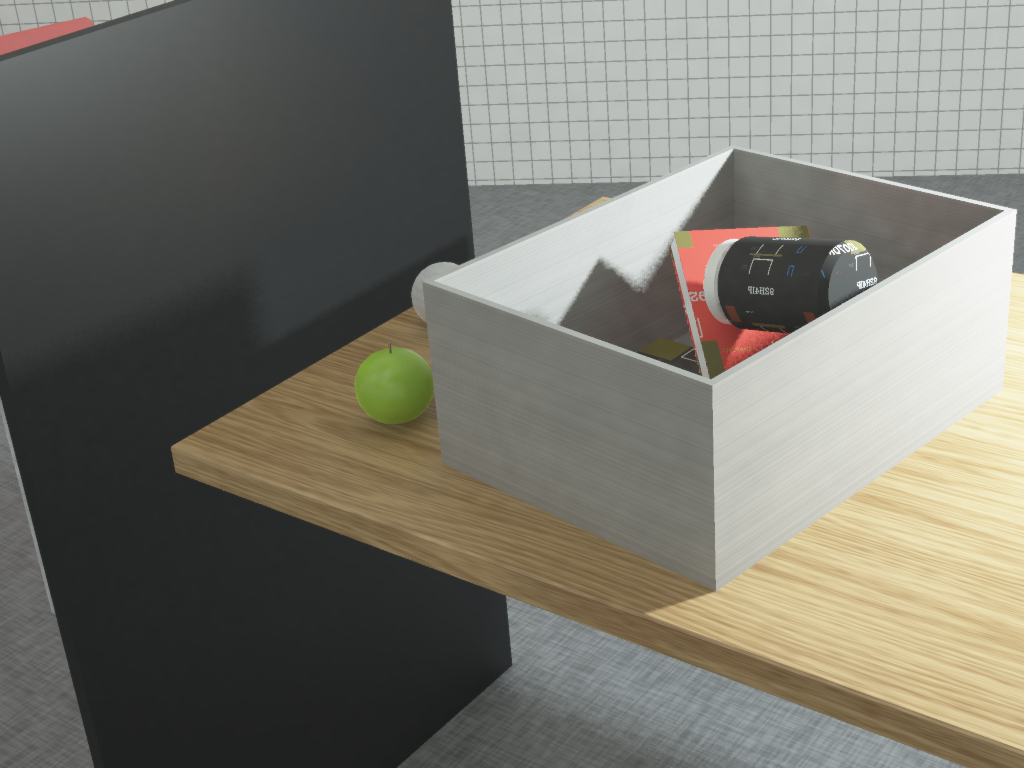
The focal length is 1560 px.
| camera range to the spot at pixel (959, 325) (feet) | 4.2 |
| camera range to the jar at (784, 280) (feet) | 4.1 |
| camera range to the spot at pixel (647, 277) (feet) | 4.8 |
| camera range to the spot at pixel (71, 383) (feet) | 5.2 |
